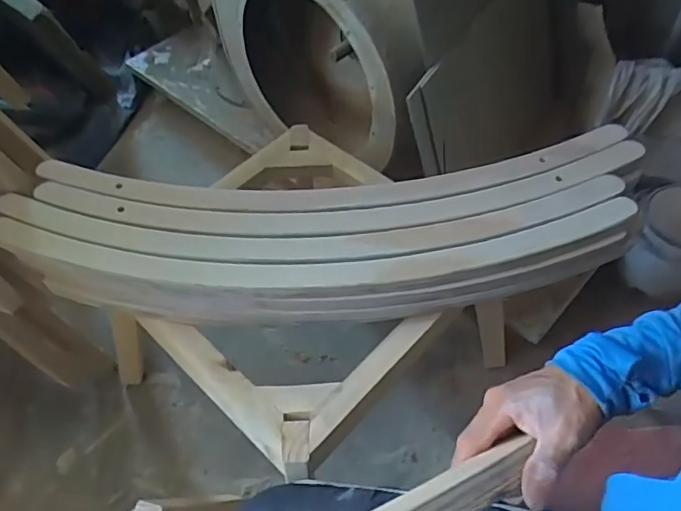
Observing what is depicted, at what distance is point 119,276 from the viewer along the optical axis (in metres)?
0.70

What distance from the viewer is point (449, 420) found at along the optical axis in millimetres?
1075

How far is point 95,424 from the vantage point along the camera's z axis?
109.9 centimetres

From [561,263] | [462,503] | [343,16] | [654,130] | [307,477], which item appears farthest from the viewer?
[654,130]

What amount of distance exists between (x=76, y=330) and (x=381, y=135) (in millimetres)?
715

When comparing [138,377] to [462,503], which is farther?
[138,377]

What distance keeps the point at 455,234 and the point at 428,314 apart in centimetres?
11.9

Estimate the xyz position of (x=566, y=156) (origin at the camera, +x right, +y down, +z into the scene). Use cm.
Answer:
(34.3, -15.0, 83.7)

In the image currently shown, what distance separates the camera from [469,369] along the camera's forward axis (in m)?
1.15

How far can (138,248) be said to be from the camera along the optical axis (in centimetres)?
72.5

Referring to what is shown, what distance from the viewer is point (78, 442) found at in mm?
1089

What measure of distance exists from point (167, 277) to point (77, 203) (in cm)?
20.3

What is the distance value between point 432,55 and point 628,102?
45.3 centimetres

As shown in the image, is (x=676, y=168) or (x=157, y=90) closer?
(x=676, y=168)

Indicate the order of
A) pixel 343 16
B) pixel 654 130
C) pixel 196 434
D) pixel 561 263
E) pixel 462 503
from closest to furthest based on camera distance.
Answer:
1. pixel 462 503
2. pixel 561 263
3. pixel 343 16
4. pixel 196 434
5. pixel 654 130

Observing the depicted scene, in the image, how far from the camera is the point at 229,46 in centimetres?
118.3

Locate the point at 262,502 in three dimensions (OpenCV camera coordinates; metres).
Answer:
(-0.087, 0.275, 0.603)

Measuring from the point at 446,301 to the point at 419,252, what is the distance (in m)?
0.08

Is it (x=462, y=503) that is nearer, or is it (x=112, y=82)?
(x=462, y=503)

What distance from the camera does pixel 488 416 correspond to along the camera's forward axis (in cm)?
44.5

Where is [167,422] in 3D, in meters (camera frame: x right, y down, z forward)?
(-0.347, 0.334, 1.079)

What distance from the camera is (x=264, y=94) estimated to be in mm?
1206

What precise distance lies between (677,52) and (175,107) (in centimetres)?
128.0
